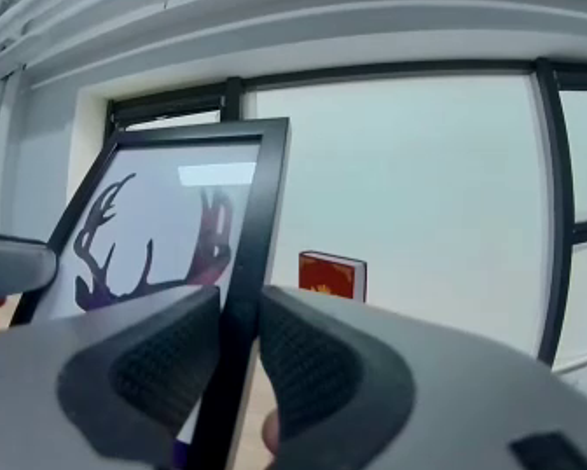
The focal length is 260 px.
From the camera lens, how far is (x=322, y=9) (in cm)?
84.3

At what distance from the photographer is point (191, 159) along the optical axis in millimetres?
142

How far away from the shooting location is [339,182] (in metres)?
1.282

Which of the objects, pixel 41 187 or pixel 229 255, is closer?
pixel 229 255

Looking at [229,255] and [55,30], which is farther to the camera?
[55,30]

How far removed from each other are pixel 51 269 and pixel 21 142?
2.148 metres

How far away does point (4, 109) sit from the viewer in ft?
3.145

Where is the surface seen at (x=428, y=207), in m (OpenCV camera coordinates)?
(0.645, -0.107, 1.238)

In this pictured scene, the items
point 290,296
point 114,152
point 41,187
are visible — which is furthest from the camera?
point 41,187

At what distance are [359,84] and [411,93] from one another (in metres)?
0.268

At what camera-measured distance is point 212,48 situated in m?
0.929

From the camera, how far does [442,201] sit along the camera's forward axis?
48.22 inches

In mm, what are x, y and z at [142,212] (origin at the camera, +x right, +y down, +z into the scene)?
(-86, -9, 136)

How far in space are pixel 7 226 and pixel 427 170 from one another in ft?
8.693

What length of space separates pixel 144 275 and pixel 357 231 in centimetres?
123.3

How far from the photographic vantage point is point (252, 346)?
118 millimetres

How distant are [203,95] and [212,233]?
4.616 ft

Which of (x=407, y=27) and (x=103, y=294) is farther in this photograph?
(x=407, y=27)

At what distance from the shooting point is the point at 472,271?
1.248 metres

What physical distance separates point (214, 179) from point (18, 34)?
6.279 feet

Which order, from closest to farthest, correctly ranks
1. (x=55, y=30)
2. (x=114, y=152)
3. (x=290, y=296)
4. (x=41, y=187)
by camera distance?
(x=290, y=296) < (x=114, y=152) < (x=55, y=30) < (x=41, y=187)

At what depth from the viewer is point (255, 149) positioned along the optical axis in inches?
5.49

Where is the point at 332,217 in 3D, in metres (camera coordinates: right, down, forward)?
(0.191, -0.081, 1.309)
